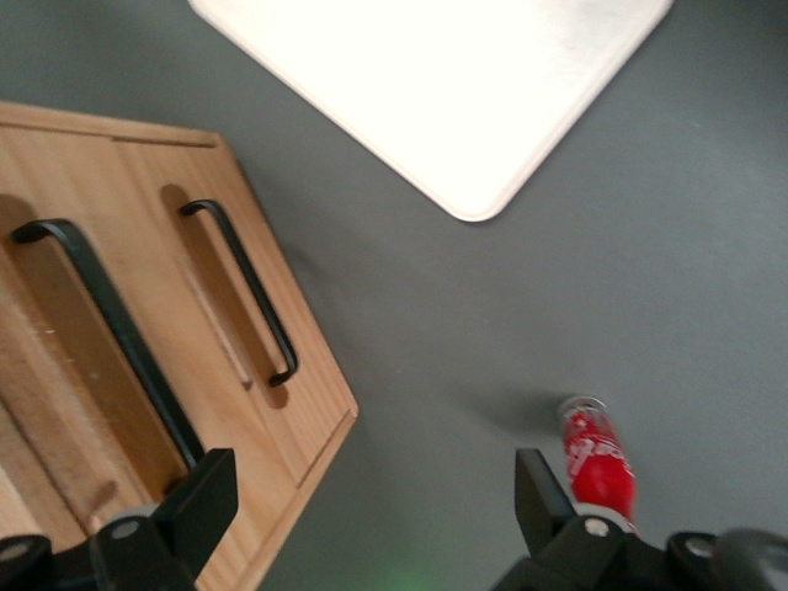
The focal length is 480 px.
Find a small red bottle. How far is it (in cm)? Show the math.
Position in the image: (597, 463)
Opposite edges: (566, 471), (627, 461)
Span in pixels = √((627 - 566)² + (471 - 461)²) = 62 px
True span ≈ 5.1 cm
Depth = focal length × true span / span in pixels = 480 × 5.1 / 62 = 39.5 cm
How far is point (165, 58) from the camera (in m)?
0.492
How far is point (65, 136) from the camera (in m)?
0.307
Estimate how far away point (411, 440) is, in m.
0.555
